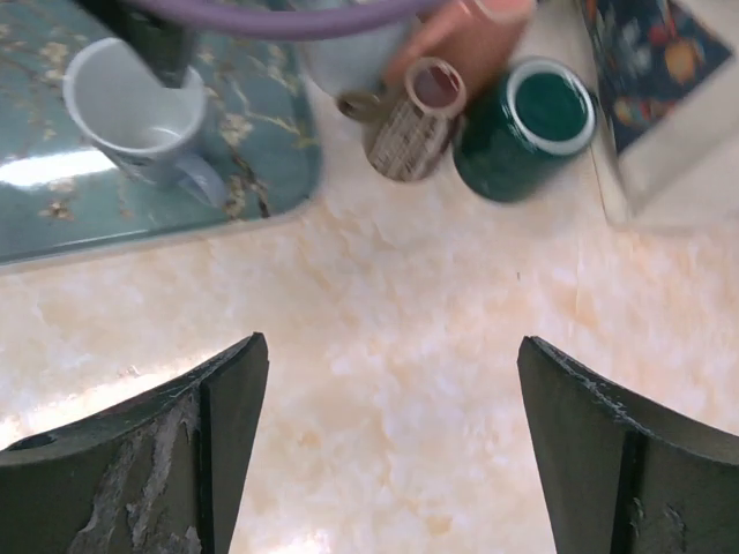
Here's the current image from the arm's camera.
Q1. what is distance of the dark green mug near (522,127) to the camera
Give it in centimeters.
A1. Looks like 34 cm.

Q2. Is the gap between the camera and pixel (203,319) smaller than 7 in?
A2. no

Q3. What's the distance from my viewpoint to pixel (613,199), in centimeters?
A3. I'd say 44 cm.

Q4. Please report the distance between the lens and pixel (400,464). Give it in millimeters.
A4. About 358 mm.

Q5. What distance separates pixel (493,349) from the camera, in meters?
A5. Depth: 0.39 m.

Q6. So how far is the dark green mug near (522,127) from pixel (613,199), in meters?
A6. I'd say 0.15 m.

